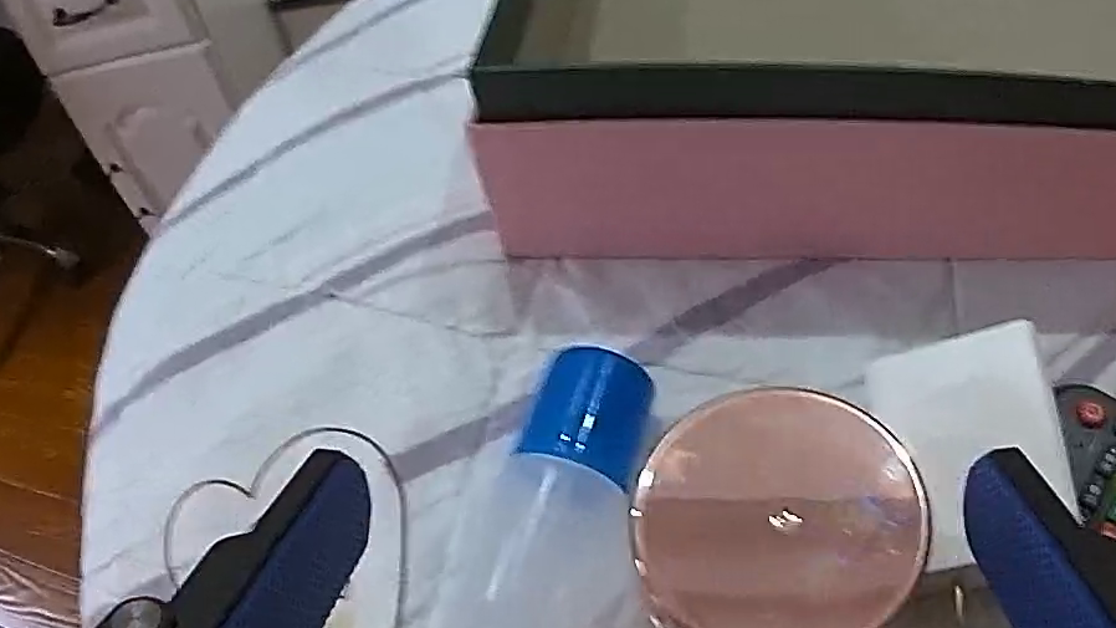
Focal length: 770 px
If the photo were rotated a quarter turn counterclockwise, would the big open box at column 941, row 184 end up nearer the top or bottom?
top
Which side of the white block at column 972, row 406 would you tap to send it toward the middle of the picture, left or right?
right
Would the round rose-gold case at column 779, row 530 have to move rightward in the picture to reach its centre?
no
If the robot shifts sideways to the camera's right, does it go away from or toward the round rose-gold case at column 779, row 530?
toward
